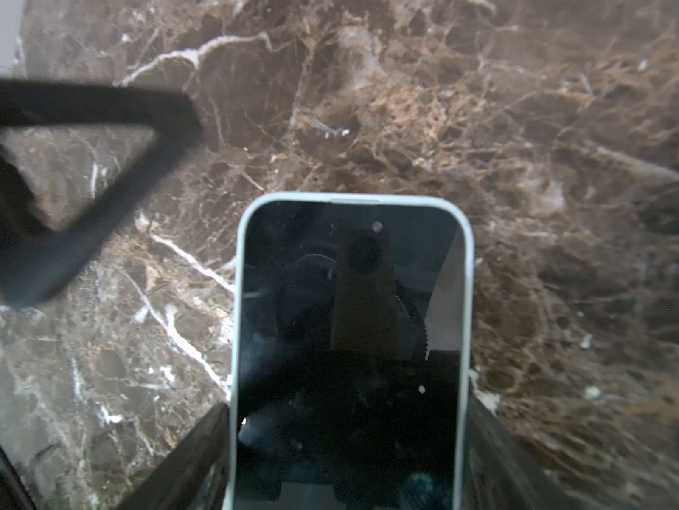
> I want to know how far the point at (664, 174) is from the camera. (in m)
I'd estimate 0.077 m.
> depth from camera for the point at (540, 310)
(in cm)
It's 8.8 cm away.
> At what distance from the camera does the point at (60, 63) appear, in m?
That's 0.263 m.
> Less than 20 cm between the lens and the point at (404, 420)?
yes
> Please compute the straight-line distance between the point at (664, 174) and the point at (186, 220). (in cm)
approx 20.2 cm
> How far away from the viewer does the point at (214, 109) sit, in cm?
About 16.3 cm from the camera.
